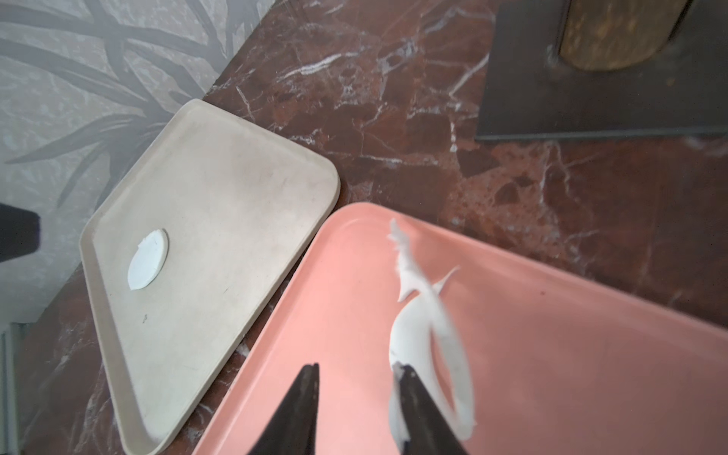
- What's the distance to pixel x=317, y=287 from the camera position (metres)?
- About 0.194 m.
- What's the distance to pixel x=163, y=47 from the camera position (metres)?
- The depth is 0.426 m.
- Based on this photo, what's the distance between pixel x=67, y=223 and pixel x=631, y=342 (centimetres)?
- Just about 66.0 cm.
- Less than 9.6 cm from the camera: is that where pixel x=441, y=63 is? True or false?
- False
